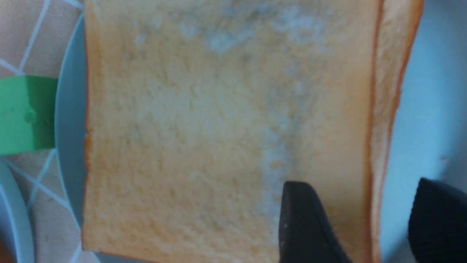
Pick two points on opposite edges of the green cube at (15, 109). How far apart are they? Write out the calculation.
True size: about 3.4 cm
Edge pixels: (12, 77), (20, 152)
Apparent size = sqrt((20 - 12)^2 + (152 - 77)^2) = 75 px
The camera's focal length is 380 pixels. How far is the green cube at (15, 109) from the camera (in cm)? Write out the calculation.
Depth = focal length * true size / apparent size = 380 * 3.4 / 75 = 17.2 cm
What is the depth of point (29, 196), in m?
0.213
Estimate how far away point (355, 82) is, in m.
0.120
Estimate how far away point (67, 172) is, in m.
0.176
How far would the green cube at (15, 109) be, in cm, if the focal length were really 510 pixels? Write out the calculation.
Depth = focal length * true size / apparent size = 510 * 3.4 / 75 = 23.1 cm
